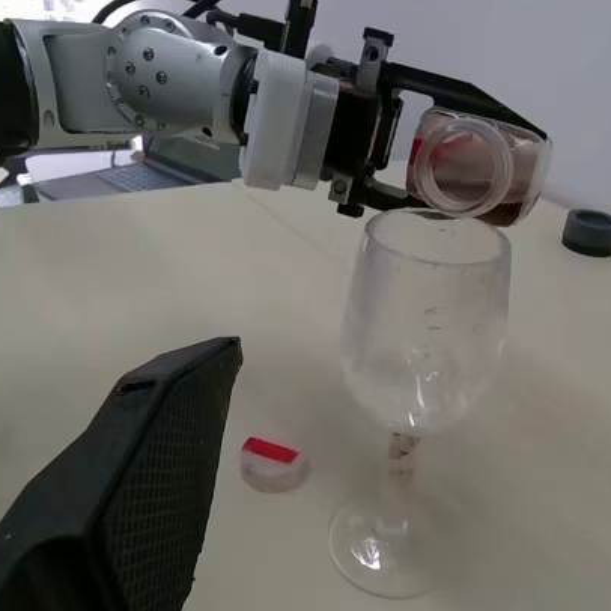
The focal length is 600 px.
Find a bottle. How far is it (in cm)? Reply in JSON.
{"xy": [480, 167], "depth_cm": 25.9}
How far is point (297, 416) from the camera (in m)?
0.393
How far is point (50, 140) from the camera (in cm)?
29.2
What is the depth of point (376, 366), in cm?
24.7
